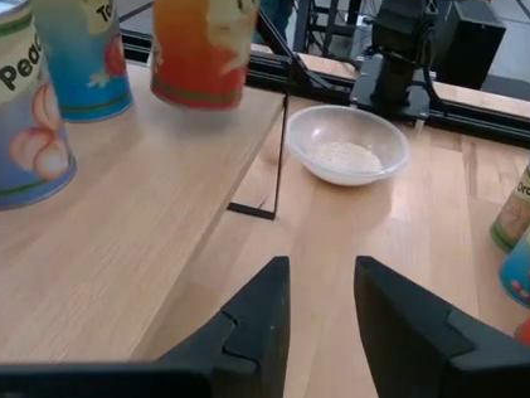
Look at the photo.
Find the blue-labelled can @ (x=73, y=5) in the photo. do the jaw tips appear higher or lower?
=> lower
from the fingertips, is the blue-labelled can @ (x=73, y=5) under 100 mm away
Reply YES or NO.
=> NO
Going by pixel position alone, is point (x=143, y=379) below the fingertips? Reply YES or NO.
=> YES
